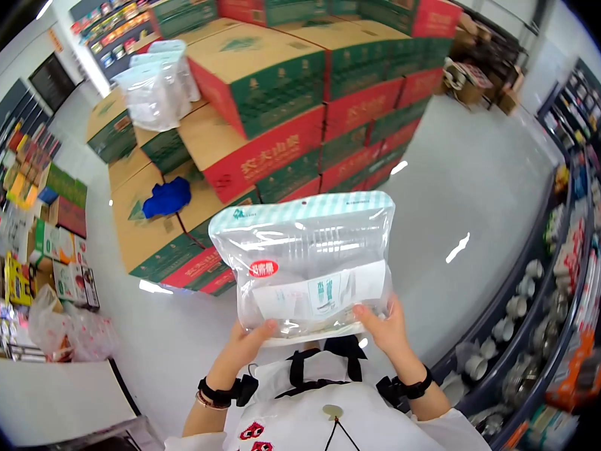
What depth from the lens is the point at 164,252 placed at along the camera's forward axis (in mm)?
657

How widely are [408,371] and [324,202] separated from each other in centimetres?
32.0

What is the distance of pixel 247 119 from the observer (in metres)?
0.492

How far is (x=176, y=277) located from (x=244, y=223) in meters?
0.675

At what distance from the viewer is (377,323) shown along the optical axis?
0.325m

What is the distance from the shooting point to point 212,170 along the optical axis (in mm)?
539

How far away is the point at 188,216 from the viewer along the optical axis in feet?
2.211

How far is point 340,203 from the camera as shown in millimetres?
342

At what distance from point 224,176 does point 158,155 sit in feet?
0.959

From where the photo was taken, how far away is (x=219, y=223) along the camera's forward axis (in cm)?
31.8

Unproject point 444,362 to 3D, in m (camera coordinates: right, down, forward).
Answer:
(0.930, 0.865, 1.072)

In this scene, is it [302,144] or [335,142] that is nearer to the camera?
[302,144]

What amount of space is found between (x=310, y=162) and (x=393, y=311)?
61.9 centimetres

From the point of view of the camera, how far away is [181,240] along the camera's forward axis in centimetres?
68.1

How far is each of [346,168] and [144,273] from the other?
36.98 inches

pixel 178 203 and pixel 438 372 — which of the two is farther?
pixel 438 372

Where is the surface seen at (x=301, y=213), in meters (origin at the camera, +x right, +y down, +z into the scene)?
(0.002, -0.017, 0.329)

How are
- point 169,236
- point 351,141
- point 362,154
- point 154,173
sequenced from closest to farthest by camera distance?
point 169,236
point 154,173
point 351,141
point 362,154

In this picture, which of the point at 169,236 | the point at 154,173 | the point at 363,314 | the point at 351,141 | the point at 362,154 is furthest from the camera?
the point at 362,154

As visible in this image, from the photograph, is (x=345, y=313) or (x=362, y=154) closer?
(x=345, y=313)

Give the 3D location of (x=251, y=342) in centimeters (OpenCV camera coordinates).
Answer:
(-7.2, 17.2, 30.5)

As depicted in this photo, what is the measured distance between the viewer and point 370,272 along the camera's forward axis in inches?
11.91

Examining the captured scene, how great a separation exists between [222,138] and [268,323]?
473 mm
